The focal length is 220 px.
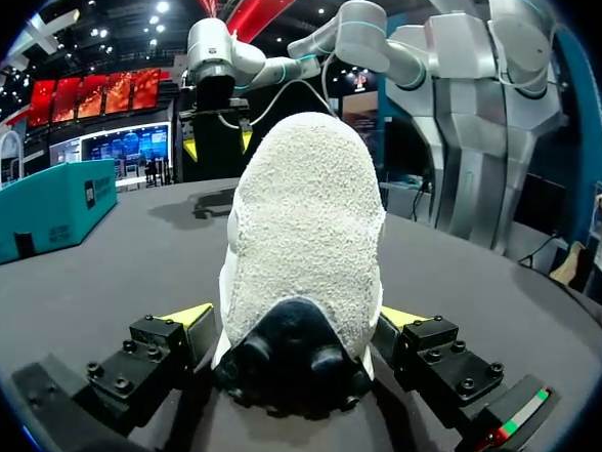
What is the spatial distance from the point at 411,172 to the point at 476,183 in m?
0.737

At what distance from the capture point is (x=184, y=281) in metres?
0.185

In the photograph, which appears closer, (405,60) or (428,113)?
(405,60)

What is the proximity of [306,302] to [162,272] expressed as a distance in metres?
0.211

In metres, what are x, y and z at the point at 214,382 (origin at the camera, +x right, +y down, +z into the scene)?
(-0.049, 0.087, 0.091)

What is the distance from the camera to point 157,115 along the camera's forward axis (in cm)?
448.6

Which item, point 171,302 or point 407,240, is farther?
point 407,240

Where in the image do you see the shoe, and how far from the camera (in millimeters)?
(304, 251), 54 millimeters

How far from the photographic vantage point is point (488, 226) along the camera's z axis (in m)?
0.483

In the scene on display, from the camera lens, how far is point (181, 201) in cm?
51.4

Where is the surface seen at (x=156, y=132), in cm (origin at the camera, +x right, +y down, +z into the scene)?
(-396.9, -257.8, 457.4)

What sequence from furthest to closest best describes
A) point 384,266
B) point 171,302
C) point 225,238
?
point 225,238 > point 384,266 > point 171,302

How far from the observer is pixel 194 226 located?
336 mm

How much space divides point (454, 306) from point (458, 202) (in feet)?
1.755

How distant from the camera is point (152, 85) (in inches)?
158.95

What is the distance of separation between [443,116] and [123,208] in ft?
3.048

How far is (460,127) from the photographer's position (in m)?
0.424

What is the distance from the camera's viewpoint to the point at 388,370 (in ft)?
0.337
